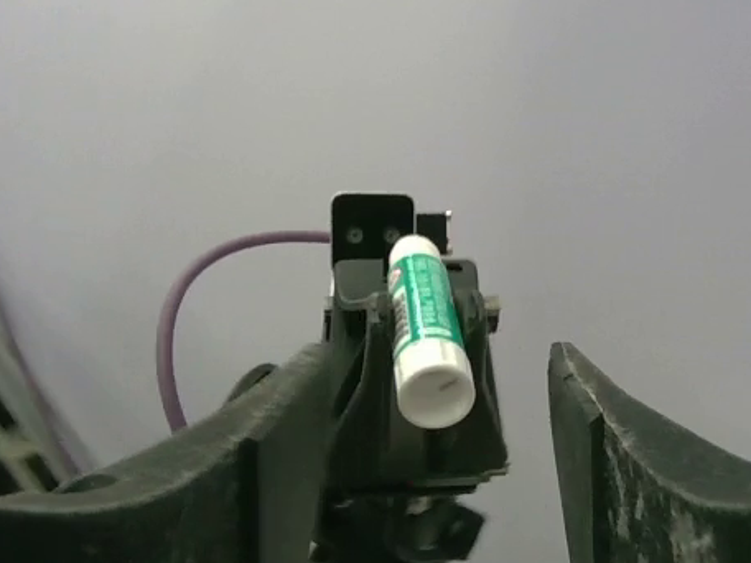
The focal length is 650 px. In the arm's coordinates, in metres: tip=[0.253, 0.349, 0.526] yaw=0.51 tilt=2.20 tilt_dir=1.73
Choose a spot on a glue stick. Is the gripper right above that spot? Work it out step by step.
Glue stick: at (430, 364)
Where the gripper would land: (449, 365)
Error right in the image ≈ -0.004 m
Error up in the image ≈ 0.002 m
Image right, in the arm's axes = (cos(yaw), sin(yaw)) = (cos(0.51), sin(0.51)) = (0.873, 0.488)
Image up, in the arm's axes = (-sin(yaw), cos(yaw)) = (-0.488, 0.873)
Move = error right × image right + error up × image up = -0.004 × (0.873, 0.488) + 0.002 × (-0.488, 0.873) = (-0.004, 0.000) m
New position = tip + move = (0.253, 0.349) + (-0.004, 0.000) = (0.249, 0.349) m
Distance to move = √((-0.004)² + 0.000²) = 0.004 m
Lined up (within 0.02 m)? 0.004 < 0.02, so yes
